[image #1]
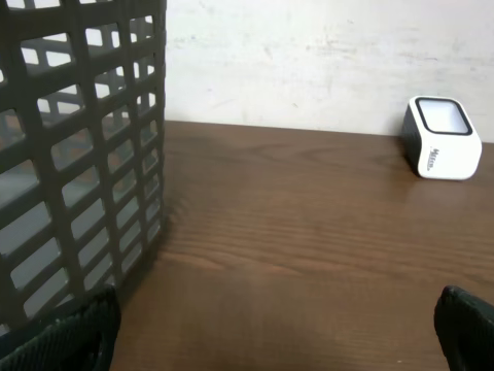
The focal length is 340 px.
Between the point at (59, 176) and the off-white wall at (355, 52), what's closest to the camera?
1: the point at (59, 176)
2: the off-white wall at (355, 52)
1
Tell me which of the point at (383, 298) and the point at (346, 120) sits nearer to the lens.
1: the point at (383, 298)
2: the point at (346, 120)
1
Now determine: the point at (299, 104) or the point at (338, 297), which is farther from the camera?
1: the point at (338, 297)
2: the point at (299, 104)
2
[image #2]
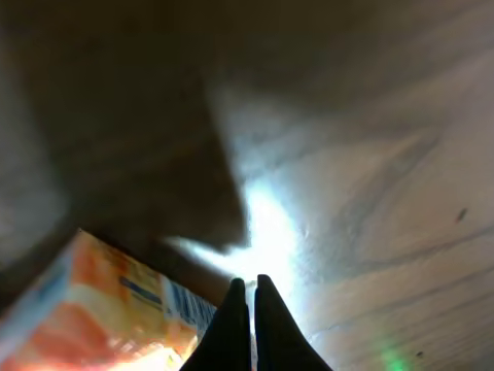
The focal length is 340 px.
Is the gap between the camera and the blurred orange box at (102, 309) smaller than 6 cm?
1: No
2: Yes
1
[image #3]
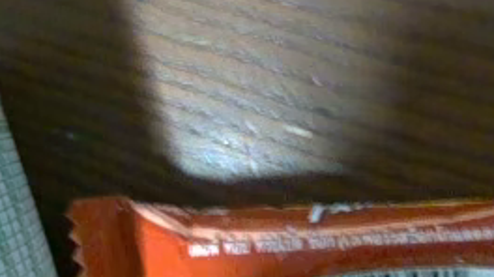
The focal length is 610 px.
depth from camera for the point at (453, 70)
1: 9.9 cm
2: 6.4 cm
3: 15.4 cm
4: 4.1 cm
1
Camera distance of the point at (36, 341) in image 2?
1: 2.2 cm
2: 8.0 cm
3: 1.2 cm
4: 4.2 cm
2
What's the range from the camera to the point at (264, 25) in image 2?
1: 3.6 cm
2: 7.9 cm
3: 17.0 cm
2
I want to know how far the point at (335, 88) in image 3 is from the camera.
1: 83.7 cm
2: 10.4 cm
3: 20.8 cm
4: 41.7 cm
2
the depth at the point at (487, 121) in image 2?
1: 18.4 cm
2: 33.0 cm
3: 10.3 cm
3
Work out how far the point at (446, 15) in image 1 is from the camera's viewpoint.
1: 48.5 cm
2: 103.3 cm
1
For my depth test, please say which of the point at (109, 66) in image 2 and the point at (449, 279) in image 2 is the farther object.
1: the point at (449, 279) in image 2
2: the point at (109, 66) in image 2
1
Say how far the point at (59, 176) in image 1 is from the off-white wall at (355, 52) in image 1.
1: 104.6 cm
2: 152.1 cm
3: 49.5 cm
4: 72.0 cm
3
